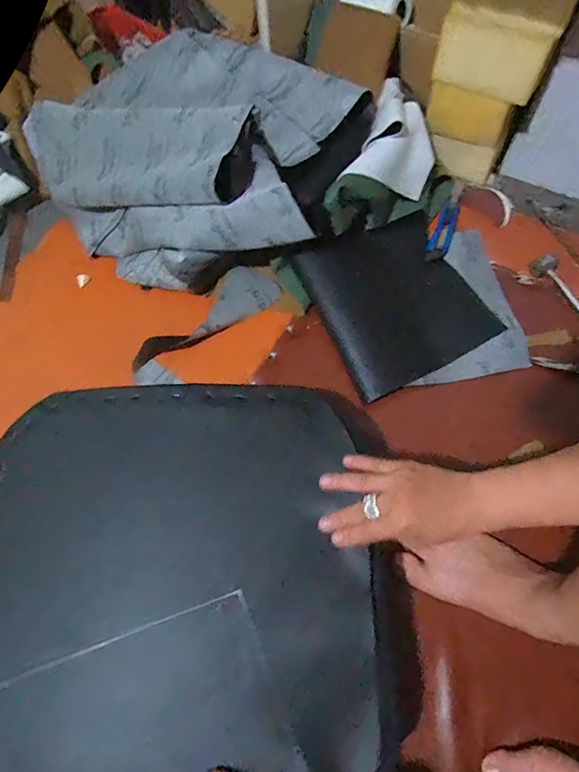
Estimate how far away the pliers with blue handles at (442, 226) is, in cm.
72.4
